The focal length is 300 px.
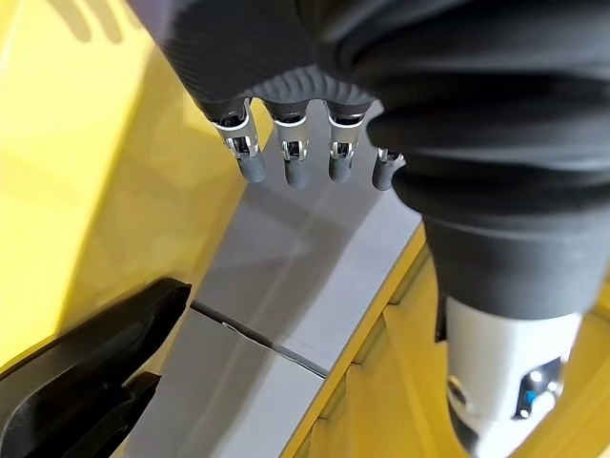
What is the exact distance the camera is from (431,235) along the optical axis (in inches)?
2.43

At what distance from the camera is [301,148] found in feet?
0.594

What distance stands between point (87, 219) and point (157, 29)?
19.0cm

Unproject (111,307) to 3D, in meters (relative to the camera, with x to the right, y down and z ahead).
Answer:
(-0.204, 0.063, 0.307)

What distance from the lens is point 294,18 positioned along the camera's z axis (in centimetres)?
6.4

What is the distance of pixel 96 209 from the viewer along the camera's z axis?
219mm

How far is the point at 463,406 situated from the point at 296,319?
27.85 inches

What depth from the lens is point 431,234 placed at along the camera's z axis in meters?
0.062

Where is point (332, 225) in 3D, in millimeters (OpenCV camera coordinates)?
(48, -48, 698)

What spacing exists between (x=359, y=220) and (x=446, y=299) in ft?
2.098

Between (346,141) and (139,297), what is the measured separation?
0.976 ft

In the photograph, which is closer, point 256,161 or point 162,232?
point 256,161

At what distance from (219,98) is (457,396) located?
0.109 m

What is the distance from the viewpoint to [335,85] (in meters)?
0.092

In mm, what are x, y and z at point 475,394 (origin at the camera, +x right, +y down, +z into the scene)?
(35, 31, 63)

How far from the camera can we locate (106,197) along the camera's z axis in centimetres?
22.1

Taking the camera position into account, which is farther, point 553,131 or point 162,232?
point 162,232

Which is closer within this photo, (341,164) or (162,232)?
(341,164)

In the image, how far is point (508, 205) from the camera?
4.7cm

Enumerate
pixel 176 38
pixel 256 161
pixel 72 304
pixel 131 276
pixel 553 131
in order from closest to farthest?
pixel 553 131 < pixel 176 38 < pixel 256 161 < pixel 72 304 < pixel 131 276

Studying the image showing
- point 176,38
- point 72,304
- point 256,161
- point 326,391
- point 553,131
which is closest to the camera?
point 553,131

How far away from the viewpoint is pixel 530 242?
48 millimetres

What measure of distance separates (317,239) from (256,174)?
20.74 inches
